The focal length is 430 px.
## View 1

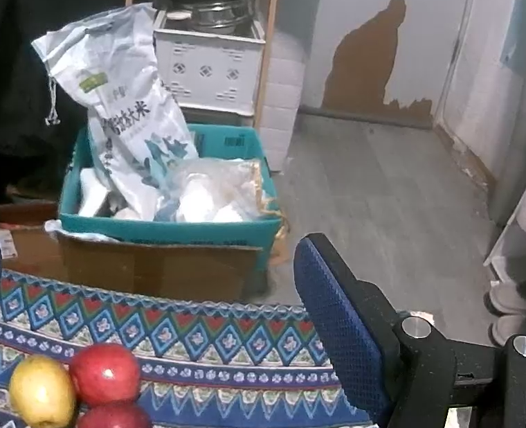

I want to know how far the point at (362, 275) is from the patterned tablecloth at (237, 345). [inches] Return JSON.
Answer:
{"result_in": 28.7}
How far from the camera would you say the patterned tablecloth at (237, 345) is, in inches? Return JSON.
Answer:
{"result_in": 18.9}
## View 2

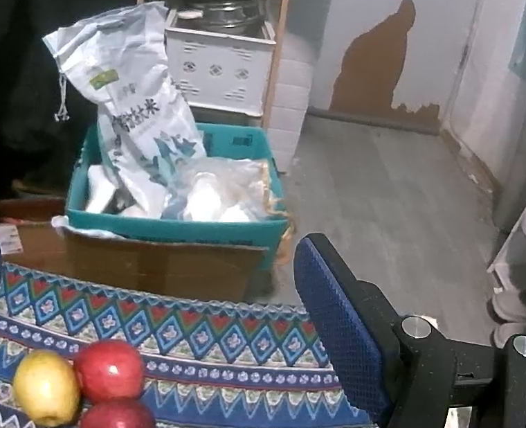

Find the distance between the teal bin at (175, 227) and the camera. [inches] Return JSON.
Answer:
{"result_in": 25.3}
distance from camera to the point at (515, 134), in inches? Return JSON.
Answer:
{"result_in": 59.1}
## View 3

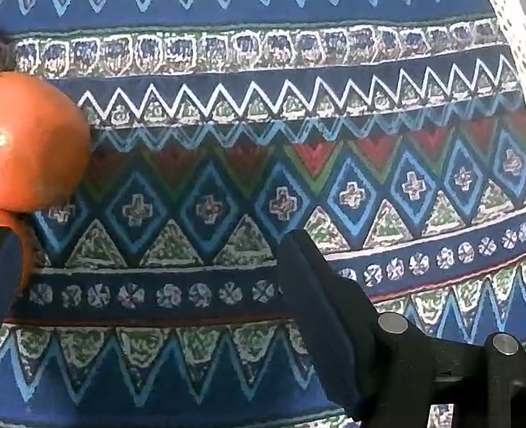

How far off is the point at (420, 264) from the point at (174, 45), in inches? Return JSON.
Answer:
{"result_in": 7.0}
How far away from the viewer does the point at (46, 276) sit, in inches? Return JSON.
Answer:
{"result_in": 7.0}
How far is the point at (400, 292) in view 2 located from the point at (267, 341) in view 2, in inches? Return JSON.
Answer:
{"result_in": 29.3}
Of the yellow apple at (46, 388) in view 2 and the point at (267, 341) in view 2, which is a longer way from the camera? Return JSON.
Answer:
{"result": "point at (267, 341) in view 2"}
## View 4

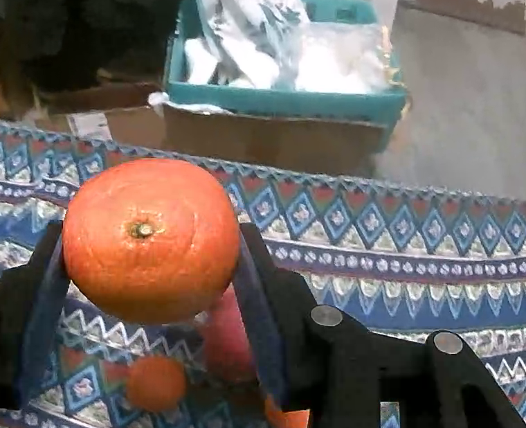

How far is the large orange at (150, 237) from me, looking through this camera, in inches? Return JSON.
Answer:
{"result_in": 3.6}
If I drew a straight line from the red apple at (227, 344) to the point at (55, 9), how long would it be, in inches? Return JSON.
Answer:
{"result_in": 22.9}
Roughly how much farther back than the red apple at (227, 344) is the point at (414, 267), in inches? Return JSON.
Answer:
{"result_in": 4.5}
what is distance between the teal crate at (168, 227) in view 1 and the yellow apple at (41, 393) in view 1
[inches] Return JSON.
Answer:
{"result_in": 13.7}
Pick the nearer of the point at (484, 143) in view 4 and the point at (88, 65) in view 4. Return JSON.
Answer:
{"result": "point at (88, 65) in view 4"}
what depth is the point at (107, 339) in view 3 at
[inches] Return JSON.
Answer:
{"result_in": 6.9}
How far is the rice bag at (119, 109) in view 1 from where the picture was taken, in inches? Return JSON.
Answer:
{"result_in": 25.5}
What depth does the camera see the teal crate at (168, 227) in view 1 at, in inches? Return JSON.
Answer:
{"result_in": 25.1}
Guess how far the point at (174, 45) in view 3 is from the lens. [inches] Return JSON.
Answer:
{"result_in": 8.5}
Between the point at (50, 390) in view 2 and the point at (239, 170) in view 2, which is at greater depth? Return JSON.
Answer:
{"result": "point at (239, 170) in view 2"}
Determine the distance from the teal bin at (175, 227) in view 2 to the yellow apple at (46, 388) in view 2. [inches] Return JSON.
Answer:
{"result_in": 13.7}
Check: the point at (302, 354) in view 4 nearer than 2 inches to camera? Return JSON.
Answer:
{"result": false}
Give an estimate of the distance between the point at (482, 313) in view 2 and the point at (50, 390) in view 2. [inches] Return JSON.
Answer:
{"result_in": 45.2}
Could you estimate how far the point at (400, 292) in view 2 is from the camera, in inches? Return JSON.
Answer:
{"result_in": 44.3}
